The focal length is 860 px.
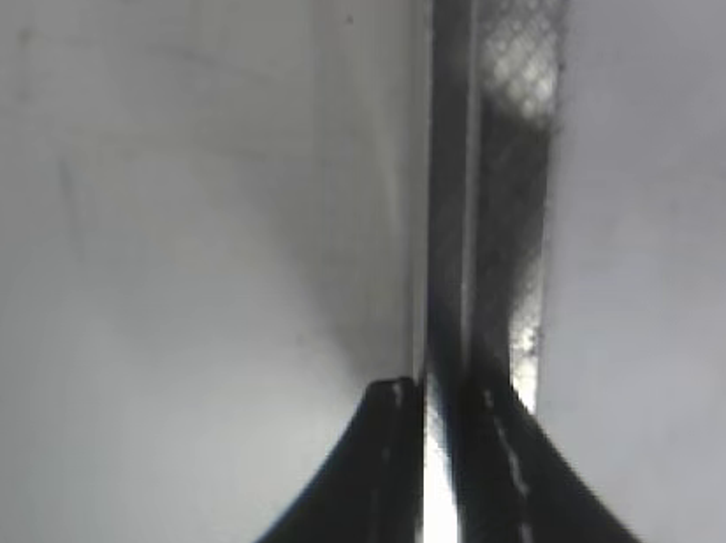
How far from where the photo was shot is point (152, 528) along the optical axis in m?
0.112

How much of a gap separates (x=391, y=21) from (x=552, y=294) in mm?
38

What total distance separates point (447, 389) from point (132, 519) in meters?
0.042

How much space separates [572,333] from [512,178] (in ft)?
0.073

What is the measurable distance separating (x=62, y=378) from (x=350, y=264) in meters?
0.036

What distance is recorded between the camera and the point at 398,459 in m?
0.095

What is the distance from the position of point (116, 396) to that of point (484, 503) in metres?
0.045

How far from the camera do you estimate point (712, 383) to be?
0.111m

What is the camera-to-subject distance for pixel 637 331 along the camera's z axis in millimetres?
108

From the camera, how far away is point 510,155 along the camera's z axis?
9.9cm

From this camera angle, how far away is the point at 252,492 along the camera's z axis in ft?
0.359

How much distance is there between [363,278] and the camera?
107 millimetres

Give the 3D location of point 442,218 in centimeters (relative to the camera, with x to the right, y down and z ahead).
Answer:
(0.9, -0.6, 10.2)

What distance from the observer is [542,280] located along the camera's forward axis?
10.5 cm

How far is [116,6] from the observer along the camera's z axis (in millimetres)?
92

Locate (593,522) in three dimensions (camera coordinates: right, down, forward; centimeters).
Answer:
(2.2, 2.4, 8.2)

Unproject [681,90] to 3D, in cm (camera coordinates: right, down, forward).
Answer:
(3.6, -2.0, 9.5)

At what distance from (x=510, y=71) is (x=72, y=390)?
63 mm
